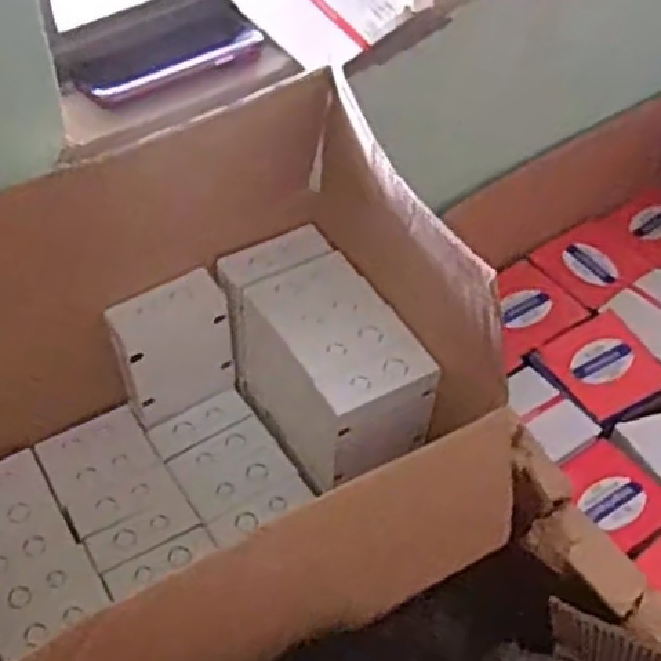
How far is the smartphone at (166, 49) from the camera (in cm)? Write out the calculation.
Edges: (82, 92), (252, 24)
Real size parallel to the image plane ≈ 15.0 cm
Size in the image = √((252 − 82)² + (92 − 24)²) = 183 px
Focal length ≈ 890 px
Depth = focal length × real size / size in the image = 890 × 15.0 / 183 = 73.0 cm
